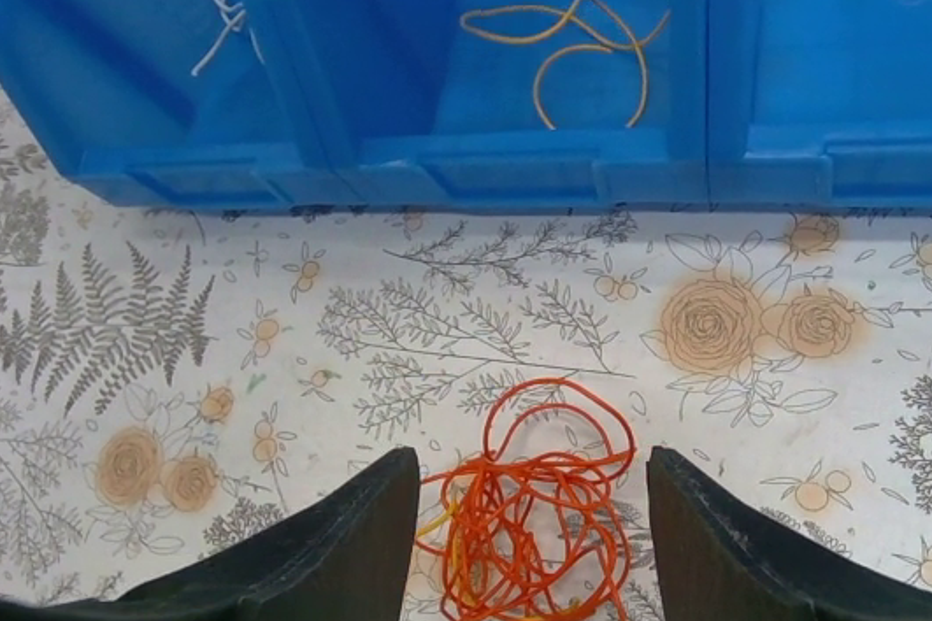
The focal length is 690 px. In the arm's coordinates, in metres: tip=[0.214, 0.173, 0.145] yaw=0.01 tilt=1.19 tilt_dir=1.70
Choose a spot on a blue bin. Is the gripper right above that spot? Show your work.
Blue bin: pixel (93, 35)
Where the gripper would land: (629, 521)
Offset right in the image ≈ -0.237 m
Offset up in the image ≈ 0.227 m
Image right, in the arm's axes = (cos(yaw), sin(yaw)) = (cos(0.01), sin(0.01)) = (1.000, 0.010)
Image up, in the arm's axes = (-sin(yaw), cos(yaw)) = (-0.010, 1.000)
Move = offset right × image right + offset up × image up = -0.237 × (1.000, 0.010) + 0.227 × (-0.010, 1.000) = (-0.239, 0.225) m
Goal = tip + move = (0.214, 0.173) + (-0.239, 0.225) = (-0.025, 0.398) m
Distance to move = √((-0.239)² + 0.225²) = 0.328 m
Lined up (within 0.02 m)? 0.328 ≥ 0.02, so no
